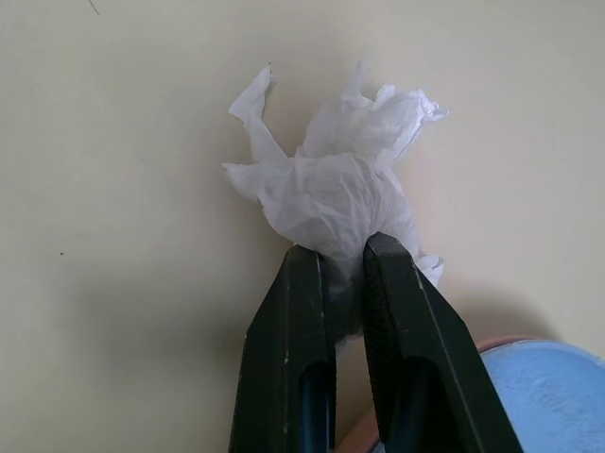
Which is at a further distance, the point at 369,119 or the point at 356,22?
the point at 356,22

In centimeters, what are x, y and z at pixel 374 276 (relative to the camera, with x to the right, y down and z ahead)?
(1.5, 1.0, 7.3)

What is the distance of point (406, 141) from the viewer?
10.6 cm

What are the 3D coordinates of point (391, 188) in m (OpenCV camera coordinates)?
(0.023, -0.009, 0.091)

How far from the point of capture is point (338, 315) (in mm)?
80

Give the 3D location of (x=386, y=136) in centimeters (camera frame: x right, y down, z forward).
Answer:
(2.3, -2.4, 10.0)

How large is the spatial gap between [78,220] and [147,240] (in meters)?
0.017

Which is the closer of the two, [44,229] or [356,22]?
[44,229]

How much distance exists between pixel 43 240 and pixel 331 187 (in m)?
0.072

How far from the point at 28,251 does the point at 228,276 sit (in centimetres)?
5.0

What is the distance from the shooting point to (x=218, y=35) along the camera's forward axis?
116 mm

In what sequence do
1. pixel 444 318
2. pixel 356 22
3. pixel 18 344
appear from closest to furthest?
pixel 444 318 < pixel 18 344 < pixel 356 22

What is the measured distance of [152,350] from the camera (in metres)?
0.099

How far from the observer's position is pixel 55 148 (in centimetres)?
9.4

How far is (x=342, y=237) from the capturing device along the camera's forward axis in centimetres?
7.8

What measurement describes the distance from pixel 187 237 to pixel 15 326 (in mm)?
45

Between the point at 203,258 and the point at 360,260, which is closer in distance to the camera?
the point at 360,260

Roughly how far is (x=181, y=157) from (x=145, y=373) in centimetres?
6.0

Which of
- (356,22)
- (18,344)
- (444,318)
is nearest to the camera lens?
(444,318)

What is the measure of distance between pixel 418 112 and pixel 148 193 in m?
0.080

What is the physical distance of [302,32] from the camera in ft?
0.425

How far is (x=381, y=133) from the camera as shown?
3.93 inches

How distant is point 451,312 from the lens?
0.066m
